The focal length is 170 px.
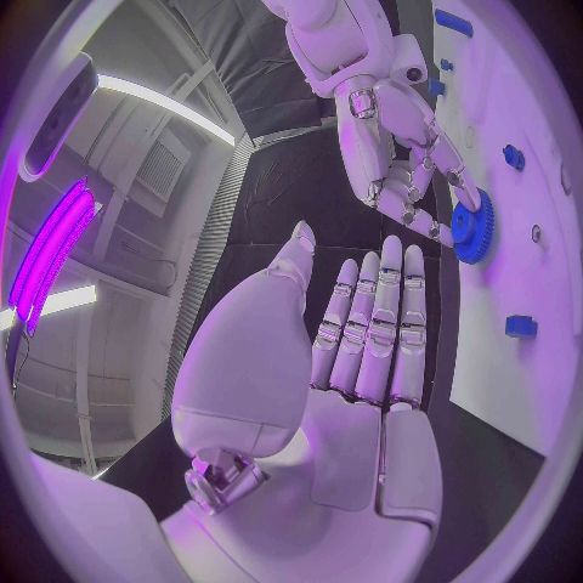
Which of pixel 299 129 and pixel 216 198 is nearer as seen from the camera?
pixel 299 129

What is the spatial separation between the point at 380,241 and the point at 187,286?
1.603 metres

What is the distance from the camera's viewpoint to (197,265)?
54.77 inches

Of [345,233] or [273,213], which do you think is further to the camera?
[273,213]

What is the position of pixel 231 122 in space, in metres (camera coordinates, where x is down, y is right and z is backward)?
(-2.134, -0.979, -1.957)

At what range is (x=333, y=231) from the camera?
0.790 metres

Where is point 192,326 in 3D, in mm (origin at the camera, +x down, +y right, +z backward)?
(223, -852, -1229)

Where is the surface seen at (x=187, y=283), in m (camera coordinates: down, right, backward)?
(-0.073, -1.039, -1.423)

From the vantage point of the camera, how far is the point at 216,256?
1.270 m

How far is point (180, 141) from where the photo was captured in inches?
60.98

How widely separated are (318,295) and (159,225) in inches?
79.01

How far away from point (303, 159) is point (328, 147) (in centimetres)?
18.7

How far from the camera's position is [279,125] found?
3.549 feet

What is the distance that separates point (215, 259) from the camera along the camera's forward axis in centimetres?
126.7

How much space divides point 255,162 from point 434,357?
161.9cm

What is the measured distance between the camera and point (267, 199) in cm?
107.9

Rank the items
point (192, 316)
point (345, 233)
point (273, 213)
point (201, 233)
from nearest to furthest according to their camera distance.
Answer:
point (345, 233)
point (273, 213)
point (192, 316)
point (201, 233)

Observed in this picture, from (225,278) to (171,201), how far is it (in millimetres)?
1415

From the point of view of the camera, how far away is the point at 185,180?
170.1 centimetres

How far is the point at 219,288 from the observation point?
1131 millimetres

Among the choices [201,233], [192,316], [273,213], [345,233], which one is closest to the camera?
[345,233]

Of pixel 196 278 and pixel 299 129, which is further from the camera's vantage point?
pixel 196 278

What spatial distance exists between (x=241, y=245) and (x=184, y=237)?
1019 mm
